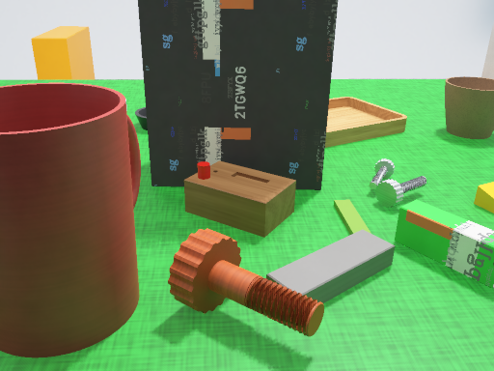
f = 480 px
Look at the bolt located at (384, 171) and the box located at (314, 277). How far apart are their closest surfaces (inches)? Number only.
3.8
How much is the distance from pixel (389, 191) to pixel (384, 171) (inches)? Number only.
2.2
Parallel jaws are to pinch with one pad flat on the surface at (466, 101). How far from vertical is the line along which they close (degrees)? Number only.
80
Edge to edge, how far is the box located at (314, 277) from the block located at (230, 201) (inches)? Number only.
2.2
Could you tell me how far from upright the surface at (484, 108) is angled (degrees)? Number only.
11
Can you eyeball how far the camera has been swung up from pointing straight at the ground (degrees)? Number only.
65
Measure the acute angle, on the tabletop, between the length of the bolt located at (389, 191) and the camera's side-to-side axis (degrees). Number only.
36
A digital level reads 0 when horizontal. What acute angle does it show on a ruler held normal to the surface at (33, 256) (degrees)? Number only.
1
